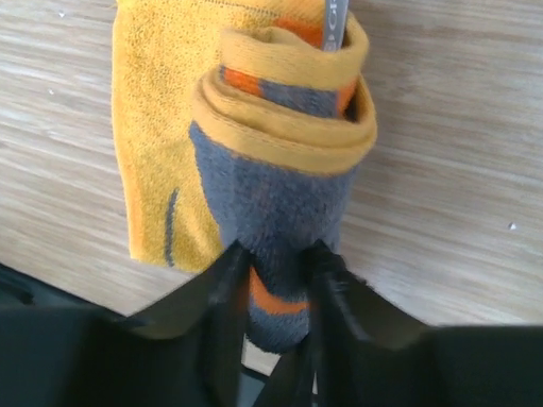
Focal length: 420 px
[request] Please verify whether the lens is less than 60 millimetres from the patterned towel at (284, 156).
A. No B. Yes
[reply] A
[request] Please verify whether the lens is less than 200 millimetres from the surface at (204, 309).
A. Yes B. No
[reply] A
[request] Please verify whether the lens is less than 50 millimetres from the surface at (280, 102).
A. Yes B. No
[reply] B
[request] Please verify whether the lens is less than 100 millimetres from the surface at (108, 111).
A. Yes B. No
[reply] B
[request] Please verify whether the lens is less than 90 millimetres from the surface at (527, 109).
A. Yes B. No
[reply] B
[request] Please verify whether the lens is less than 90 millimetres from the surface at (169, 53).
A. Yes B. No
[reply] B
